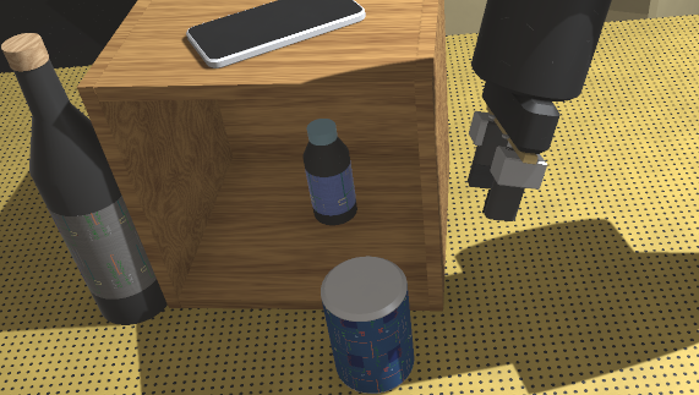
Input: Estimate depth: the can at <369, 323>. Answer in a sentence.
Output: It's about 0.620 m away.
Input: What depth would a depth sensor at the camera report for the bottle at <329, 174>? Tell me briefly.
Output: Depth: 0.800 m.
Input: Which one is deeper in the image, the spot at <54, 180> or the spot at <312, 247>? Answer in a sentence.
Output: The spot at <312, 247> is the farther one.
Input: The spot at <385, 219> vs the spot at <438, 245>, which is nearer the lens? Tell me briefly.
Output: The spot at <438, 245>, by the look of it.
